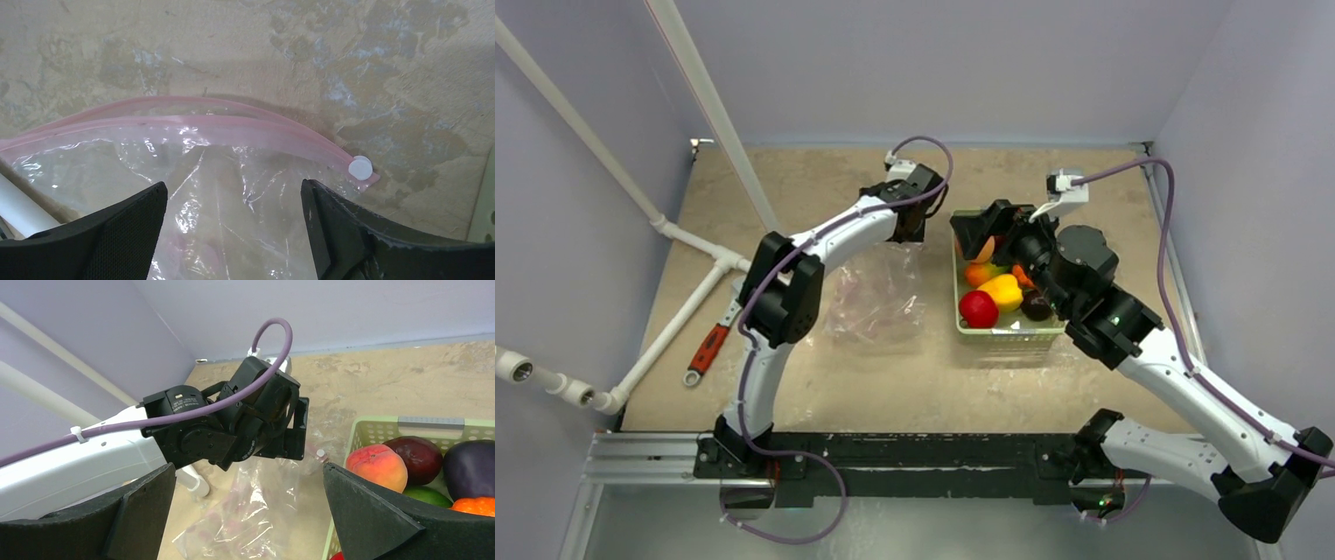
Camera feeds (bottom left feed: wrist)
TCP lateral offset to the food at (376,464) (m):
0.162 right
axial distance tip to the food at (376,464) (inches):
4.0
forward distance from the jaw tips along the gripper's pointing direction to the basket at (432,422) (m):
0.165
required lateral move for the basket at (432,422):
right
